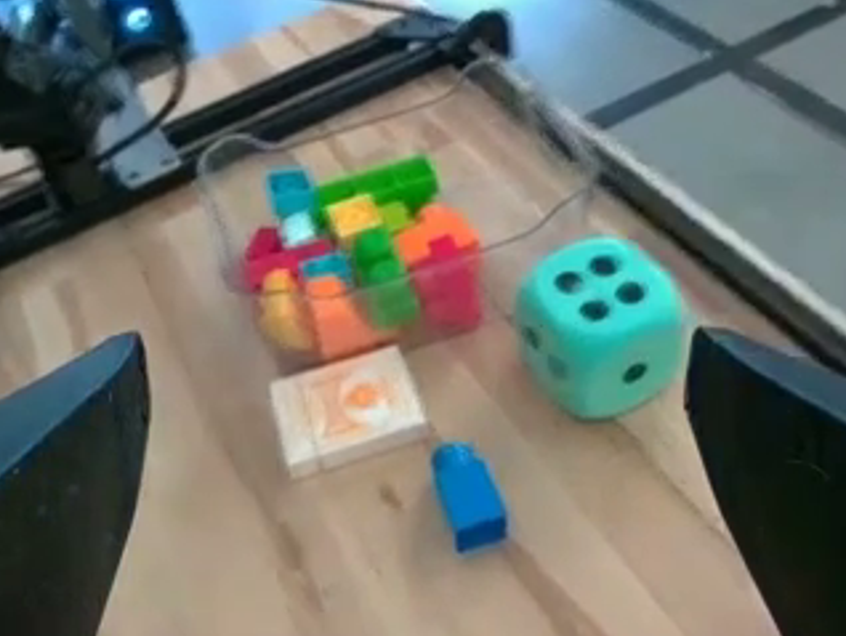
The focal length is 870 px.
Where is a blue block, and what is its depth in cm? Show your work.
Position in the image: (472, 501)
Opposite edges: (451, 441), (486, 545)
Apparent size = √((486 − 451)² + (545 − 441)²) = 110 px
Real size ≈ 6.1 cm
Distance from the camera = focal length × real size / apparent size = 870 × 6.1 / 110 = 48.2 cm
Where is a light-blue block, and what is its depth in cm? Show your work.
Position in the image: (602, 315)
Opposite edges: (562, 248), (640, 403)
Apparent size = √((640 − 562)² + (403 − 248)²) = 174 px
Real size ≈ 10.7 cm
Distance from the camera = focal length × real size / apparent size = 870 × 10.7 / 174 = 53.5 cm
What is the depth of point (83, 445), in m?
0.08
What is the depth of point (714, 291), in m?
0.60
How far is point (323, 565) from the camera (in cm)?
51.1
